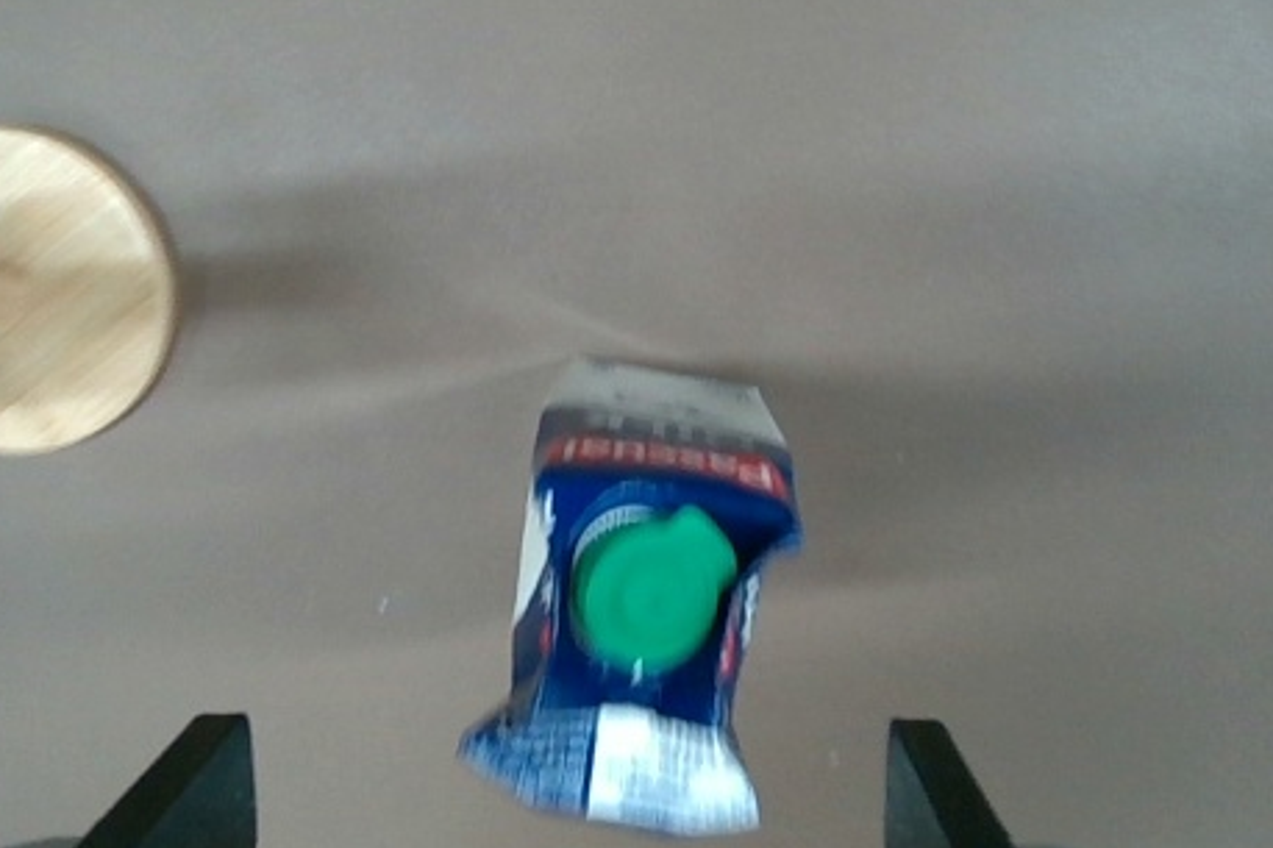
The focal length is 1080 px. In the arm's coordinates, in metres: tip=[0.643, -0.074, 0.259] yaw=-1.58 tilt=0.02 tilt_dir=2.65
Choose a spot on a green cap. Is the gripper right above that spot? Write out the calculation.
Green cap: at (649, 585)
Where the gripper would land: (591, 639)
Error right in the image ~ 0.012 m
Error up in the image ~ 0.011 m
Image right, in the arm's axes = (cos(yaw), sin(yaw)) = (cos(-1.58), sin(-1.58)) = (-0.009, -1.000)
Image up, in the arm's axes = (-sin(yaw), cos(yaw)) = (1.000, -0.009)
Move = error right * image right + error up * image up = 0.012 * (-0.009, -1.000) + 0.011 * (1.000, -0.009) = (0.011, -0.012) m
Target = tip + move = (0.643, -0.074) + (0.011, -0.012) = (0.654, -0.086) m
Length of the move = sqrt(0.011**2 + (-0.012)**2) = 0.016 m
Lined up (within 0.02 m)? 0.016 < 0.02, so yes
